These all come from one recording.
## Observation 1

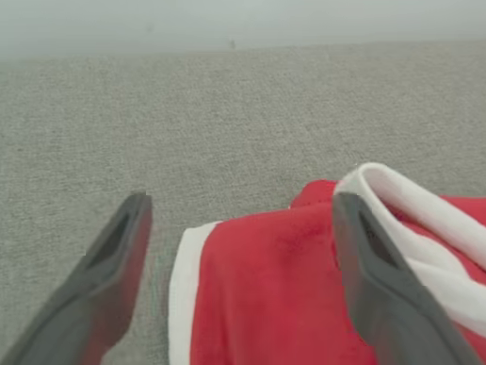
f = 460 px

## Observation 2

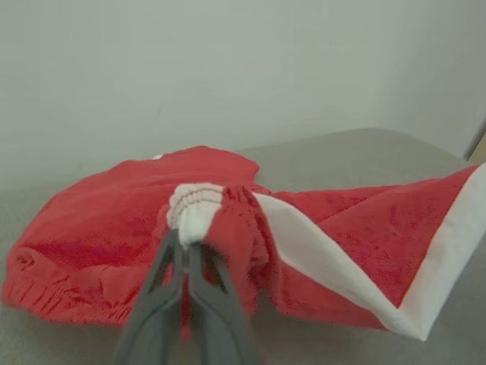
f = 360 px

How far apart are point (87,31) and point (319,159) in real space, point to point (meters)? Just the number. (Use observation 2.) 0.247
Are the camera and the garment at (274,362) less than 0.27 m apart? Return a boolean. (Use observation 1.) true
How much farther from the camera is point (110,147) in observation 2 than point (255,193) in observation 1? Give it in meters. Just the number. 0.123
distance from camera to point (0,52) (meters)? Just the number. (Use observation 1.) 0.407
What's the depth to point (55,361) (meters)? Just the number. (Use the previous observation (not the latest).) 0.066
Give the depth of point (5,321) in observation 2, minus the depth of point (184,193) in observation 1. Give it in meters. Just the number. -0.067
